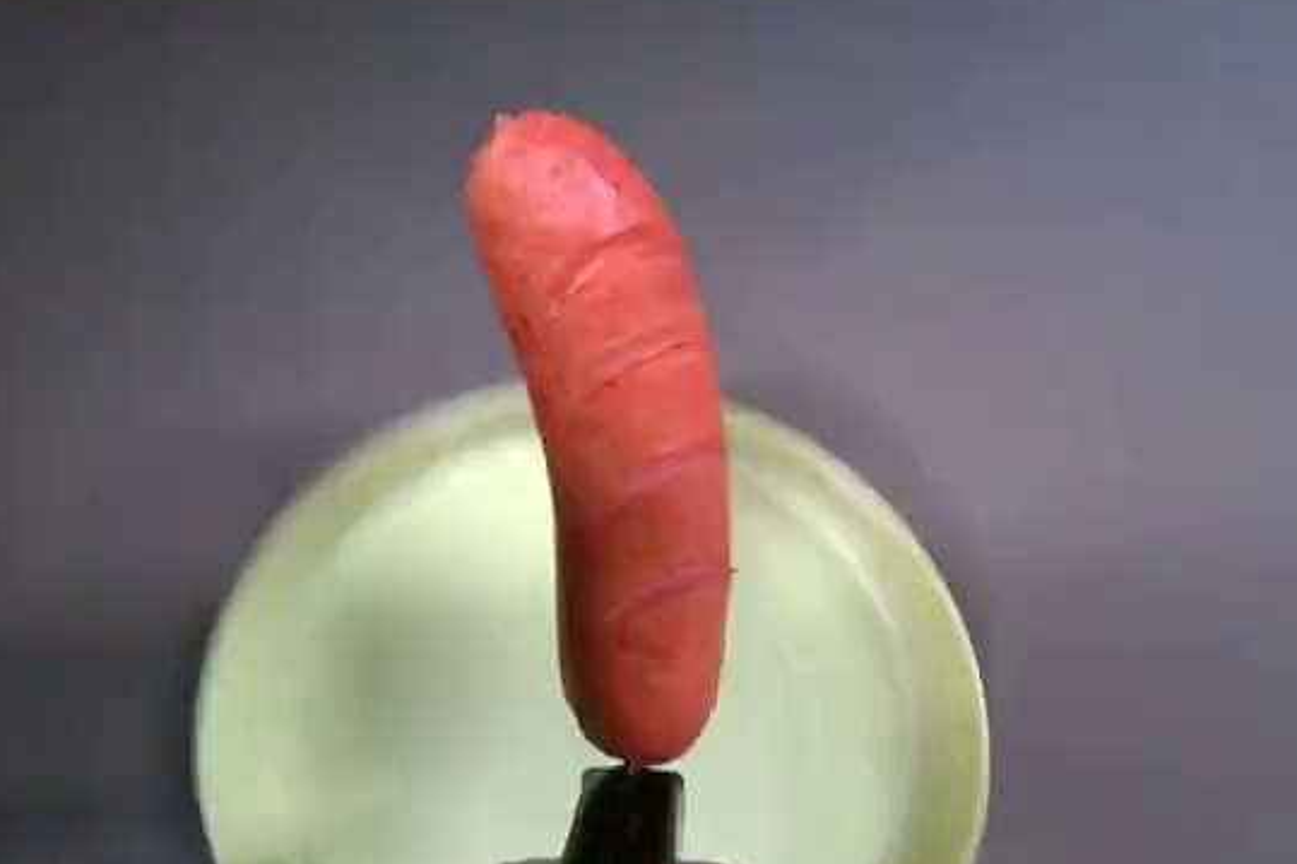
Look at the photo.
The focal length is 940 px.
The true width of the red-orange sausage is 2.4 centimeters.
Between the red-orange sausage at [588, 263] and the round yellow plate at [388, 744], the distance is 15.7 centimeters.
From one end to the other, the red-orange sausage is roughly 8.6 centimeters.
